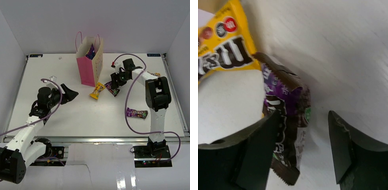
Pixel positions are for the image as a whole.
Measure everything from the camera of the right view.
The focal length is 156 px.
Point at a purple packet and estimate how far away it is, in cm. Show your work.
Pixel: (287, 114)
Edges: (278, 63), (298, 176)
Size in pixels = √((298 - 278)² + (176 - 63)²) = 115 px
True size ≈ 10.1 cm
Depth = focal length · true size / size in pixels = 156 · 10.1 / 115 = 13.7 cm
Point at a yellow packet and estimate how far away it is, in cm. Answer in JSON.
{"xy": [215, 63], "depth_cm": 14.4}
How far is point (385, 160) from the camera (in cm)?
4.4
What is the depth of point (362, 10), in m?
0.119
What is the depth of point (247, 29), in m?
0.136
